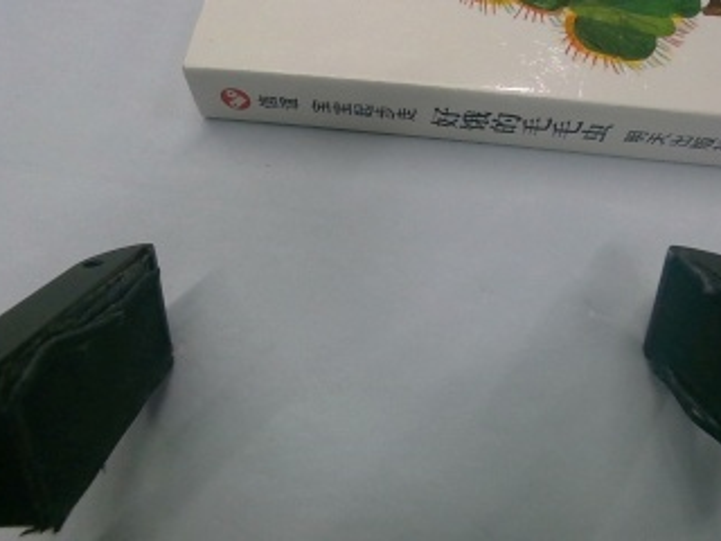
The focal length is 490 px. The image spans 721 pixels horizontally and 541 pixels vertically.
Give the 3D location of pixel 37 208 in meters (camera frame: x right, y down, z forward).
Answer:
(-0.071, -0.014, 0.110)

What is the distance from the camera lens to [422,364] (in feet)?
0.31

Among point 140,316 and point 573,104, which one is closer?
point 140,316

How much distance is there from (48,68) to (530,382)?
13.7cm

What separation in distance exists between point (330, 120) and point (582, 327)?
7.2 cm

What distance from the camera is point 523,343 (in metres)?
0.10

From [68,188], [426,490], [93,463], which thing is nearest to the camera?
[93,463]

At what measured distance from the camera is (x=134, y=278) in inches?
3.01

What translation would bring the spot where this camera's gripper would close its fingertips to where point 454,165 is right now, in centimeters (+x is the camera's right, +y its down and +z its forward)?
(0.8, -2.6, 0.2)

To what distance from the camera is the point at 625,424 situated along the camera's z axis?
9.0cm

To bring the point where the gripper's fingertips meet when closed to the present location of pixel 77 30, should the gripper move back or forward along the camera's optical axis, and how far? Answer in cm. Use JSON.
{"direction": "forward", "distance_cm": 1.9}

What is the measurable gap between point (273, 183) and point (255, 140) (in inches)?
0.51

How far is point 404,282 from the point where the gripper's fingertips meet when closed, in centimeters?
1.0

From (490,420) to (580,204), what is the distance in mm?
53

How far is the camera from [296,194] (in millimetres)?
111

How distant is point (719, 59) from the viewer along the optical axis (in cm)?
10.6

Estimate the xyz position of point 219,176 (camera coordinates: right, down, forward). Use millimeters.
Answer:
(-32, -21, 112)

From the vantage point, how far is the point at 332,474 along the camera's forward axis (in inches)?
3.47

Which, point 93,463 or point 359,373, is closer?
point 93,463

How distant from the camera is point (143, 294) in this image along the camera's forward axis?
78 mm

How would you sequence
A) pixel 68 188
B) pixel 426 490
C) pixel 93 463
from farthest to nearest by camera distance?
pixel 68 188 → pixel 426 490 → pixel 93 463

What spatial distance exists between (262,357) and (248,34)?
2.80 inches

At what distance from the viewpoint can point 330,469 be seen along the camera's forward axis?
0.09 metres

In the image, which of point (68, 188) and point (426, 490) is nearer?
point (426, 490)

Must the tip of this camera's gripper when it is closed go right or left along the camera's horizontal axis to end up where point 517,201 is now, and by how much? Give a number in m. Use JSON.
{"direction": "right", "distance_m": 0.022}

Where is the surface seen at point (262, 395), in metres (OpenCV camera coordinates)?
(-0.019, 0.024, 0.094)

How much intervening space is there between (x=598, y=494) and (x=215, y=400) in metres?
0.07
